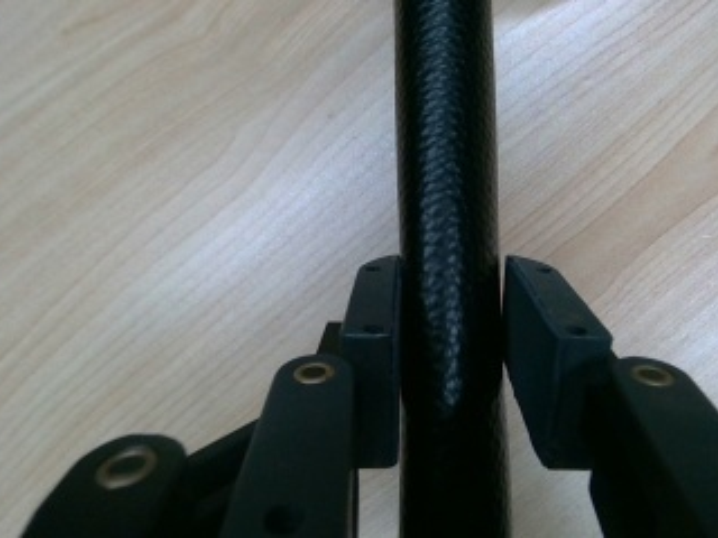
the depth at the black wallet at 447,169? In millimeters, please.

Roughly 100 mm from the viewpoint.

Depth estimate for the spot at 586,321, please. In millimeters, please.

Approximately 77 mm.

Tell me which of the spot at 672,281 and the spot at 12,424 is more distant from the lens.

It would be the spot at 12,424.

How much distance separates the camera from the spot at 23,326? In millimeters, please.

Roughly 215 mm.

Determine whether the spot at 369,39 is positioned at a distance of less than 89 mm from the camera.

No.

